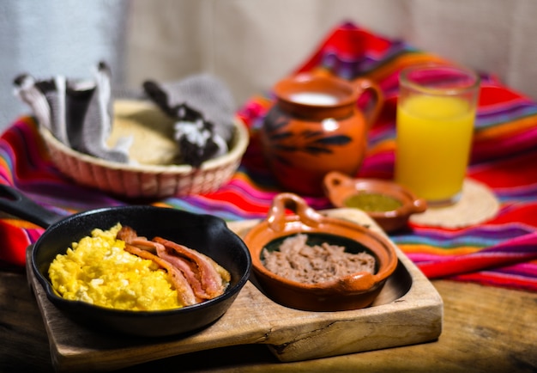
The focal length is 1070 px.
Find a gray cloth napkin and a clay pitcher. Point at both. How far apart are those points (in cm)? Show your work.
Gray cloth napkin: pixel (96, 113), depth ≈ 106.6 cm
Clay pitcher: pixel (316, 129), depth ≈ 107.4 cm
Gap across the image ≈ 22.0 cm
Depth gap = 107.4 - 106.6 = 0.8 cm
Total distance = √(gap across the image² + depth gap²) = √(22.0² + 0.8²) = 22.0 cm
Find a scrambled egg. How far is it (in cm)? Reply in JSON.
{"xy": [111, 275], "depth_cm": 82.6}
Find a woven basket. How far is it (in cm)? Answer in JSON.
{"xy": [147, 174], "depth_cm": 102.2}
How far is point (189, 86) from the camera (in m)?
1.161
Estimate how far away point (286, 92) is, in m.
1.105
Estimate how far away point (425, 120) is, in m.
1.079
